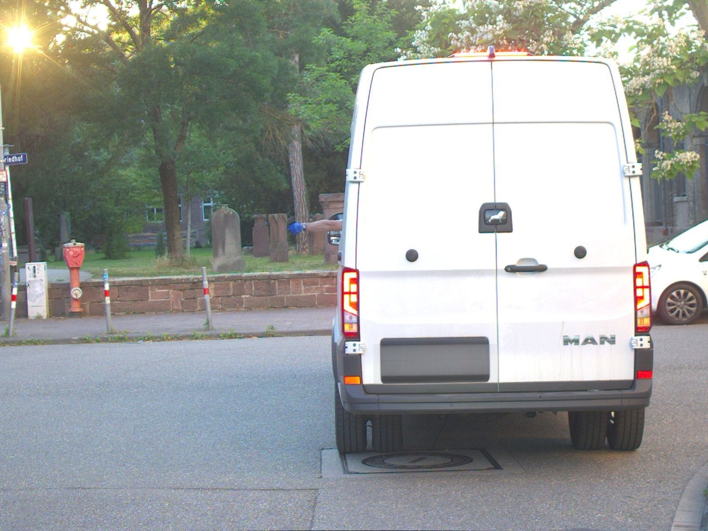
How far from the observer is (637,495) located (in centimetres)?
876

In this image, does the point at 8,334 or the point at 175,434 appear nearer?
the point at 175,434

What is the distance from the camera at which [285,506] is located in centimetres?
853

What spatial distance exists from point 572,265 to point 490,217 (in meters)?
0.56

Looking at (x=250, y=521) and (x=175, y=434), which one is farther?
(x=175, y=434)

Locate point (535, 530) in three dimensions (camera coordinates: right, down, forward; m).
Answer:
(0.94, 1.37, 7.86)

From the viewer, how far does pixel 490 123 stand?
9.07 meters

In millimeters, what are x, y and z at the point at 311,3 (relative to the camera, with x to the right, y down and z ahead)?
(-1371, -8330, 48443)

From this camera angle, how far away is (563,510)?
27.4 ft

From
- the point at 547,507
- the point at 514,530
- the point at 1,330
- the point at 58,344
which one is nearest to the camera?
the point at 514,530

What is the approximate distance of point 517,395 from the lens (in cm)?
904

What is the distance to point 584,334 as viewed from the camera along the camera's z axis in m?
9.01

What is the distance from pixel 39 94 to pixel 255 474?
1312 inches

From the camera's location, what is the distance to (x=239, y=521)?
8.10 metres

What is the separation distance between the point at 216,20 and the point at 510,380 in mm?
33841

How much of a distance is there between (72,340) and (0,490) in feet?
44.1

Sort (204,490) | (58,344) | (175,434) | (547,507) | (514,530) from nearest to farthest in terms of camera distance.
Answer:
(514,530)
(547,507)
(204,490)
(175,434)
(58,344)

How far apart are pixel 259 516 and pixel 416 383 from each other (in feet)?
4.50

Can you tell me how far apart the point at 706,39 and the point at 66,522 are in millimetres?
20769

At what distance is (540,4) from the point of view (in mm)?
22495

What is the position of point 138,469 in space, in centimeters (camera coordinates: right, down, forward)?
(-137, 129, 968)

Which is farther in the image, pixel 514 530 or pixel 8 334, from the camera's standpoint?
pixel 8 334

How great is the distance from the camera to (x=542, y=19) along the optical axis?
22.6 m
